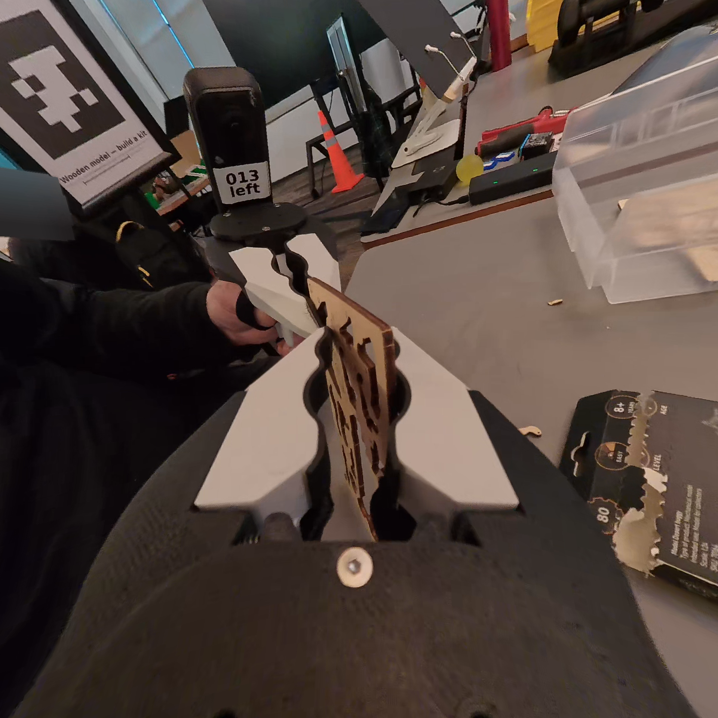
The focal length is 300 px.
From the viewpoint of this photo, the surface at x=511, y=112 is 70.5 centimetres away.
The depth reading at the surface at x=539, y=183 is 43.2 centimetres.
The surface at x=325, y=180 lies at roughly 391.9 centimetres from the camera.
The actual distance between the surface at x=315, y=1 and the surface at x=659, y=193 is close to 370.8 centimetres.
